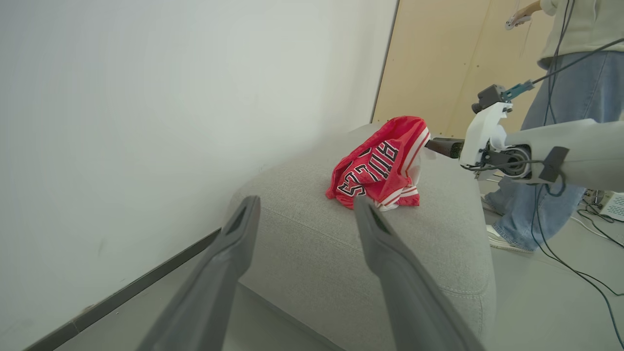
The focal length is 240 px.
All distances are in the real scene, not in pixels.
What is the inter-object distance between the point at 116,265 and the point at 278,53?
2.660ft

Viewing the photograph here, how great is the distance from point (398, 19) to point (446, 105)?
778 millimetres

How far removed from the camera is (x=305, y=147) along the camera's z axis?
1220mm

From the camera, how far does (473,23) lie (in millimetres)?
1618

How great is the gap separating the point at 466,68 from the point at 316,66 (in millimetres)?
1387

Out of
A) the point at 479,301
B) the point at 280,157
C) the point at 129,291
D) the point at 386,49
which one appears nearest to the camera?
the point at 479,301

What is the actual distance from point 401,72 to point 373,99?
30.0cm

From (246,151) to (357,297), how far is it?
0.631 m

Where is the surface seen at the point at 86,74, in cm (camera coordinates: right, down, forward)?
(-42.0, -21.2, 41.0)

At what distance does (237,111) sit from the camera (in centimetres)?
75.1

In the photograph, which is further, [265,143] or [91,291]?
[265,143]

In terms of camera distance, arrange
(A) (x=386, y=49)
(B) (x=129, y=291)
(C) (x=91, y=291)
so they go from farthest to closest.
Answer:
(A) (x=386, y=49) > (B) (x=129, y=291) > (C) (x=91, y=291)

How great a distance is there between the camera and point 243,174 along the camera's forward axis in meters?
0.872

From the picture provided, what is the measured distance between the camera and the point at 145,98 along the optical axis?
0.511 meters

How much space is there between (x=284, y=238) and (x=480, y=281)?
0.343 metres

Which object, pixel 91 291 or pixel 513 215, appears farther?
pixel 513 215

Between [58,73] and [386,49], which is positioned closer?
[58,73]

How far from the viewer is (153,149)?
56.4 centimetres

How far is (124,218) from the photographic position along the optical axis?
0.550 m

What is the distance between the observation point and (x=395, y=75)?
193.6cm

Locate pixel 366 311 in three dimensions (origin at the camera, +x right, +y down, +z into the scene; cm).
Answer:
(9.6, 21.5, 40.8)

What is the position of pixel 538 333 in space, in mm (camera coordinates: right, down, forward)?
(675, 432, 656)

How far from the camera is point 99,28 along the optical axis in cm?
40.3
